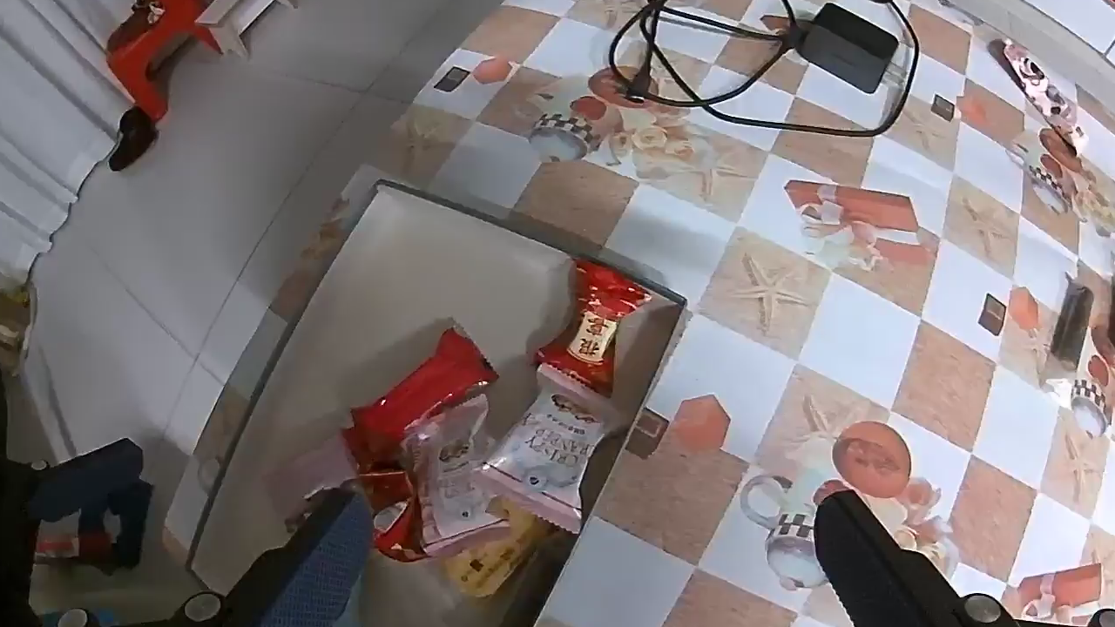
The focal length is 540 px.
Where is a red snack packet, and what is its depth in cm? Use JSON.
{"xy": [609, 296], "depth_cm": 26.5}
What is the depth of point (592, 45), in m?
0.34
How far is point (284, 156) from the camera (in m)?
1.05
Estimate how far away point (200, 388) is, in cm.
89.6
